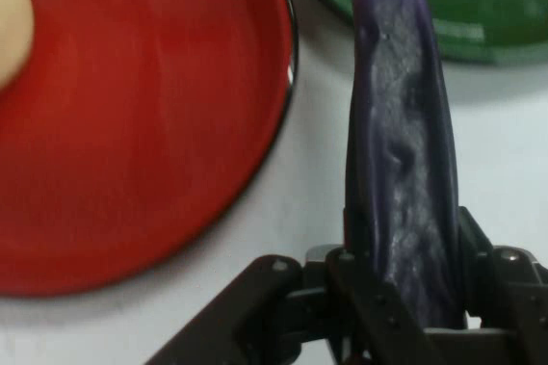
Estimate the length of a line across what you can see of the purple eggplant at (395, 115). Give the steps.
Real size: about 3.0 cm
Opposite edges: (350, 118), (448, 113)
Size in the image = sqrt((448 - 350)^2 + (118 - 113)^2) = 98 px
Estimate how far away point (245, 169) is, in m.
0.276
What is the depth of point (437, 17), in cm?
31.3
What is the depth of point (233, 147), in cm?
29.6
